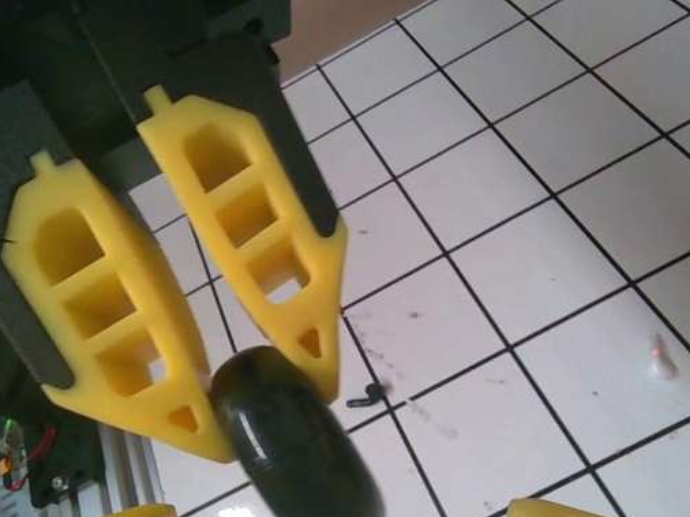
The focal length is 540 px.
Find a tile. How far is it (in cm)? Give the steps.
Position in the image: (589, 363)
Edge pixels: (555, 407), (678, 342)
Apparent size = √((678 − 555)² + (407 − 342)²) = 139 px
Real size ≈ 9.4 cm
Distance = focal length × real size ÷ apparent size = 540 × 9.4 ÷ 139 = 36.5 cm
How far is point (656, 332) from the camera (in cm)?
37.3
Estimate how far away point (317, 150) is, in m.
0.551
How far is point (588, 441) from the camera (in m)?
0.357
